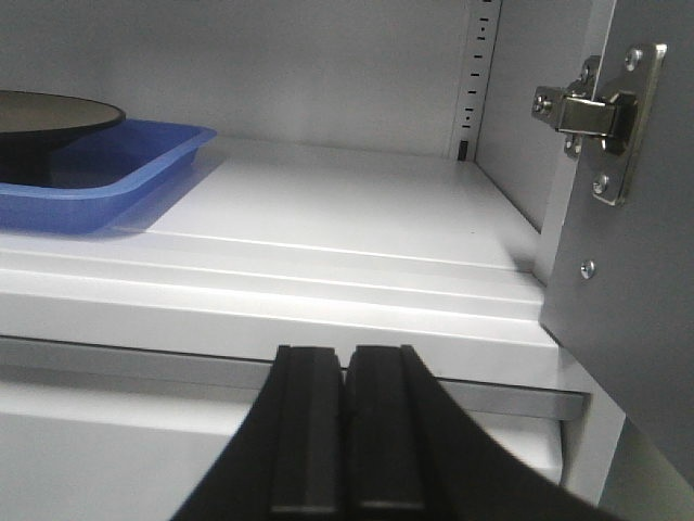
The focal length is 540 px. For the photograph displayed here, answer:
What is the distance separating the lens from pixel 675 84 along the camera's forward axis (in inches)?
7.45

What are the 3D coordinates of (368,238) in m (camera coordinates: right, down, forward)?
(0.014, -0.003, 0.356)

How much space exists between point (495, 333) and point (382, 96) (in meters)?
0.434

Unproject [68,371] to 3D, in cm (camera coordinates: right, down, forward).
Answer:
(-14.1, 6.6, 27.5)

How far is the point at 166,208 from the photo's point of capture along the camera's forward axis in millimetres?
374

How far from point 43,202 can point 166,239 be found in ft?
0.215

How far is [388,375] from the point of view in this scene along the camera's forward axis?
0.326 feet

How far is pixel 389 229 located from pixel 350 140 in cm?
29.5

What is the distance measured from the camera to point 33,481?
11.04 inches

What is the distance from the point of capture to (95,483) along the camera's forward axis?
28.3 cm

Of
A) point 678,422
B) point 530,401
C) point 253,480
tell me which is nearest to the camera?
point 253,480

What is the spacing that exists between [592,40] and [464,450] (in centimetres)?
23.1

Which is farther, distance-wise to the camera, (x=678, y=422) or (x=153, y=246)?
(x=153, y=246)

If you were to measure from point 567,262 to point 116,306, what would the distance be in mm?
210

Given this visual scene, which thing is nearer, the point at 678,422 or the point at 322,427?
the point at 322,427

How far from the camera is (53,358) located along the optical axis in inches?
10.35

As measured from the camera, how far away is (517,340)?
25.2 cm

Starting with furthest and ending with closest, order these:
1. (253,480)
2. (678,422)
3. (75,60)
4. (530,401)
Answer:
(75,60) → (530,401) → (678,422) → (253,480)

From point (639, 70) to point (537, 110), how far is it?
5.8 cm

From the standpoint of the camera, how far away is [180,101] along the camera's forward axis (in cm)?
64.1

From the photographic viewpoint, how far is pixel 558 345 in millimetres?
252

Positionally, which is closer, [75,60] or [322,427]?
[322,427]

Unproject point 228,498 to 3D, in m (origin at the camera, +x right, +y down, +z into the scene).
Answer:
(-0.015, 0.032, 0.068)
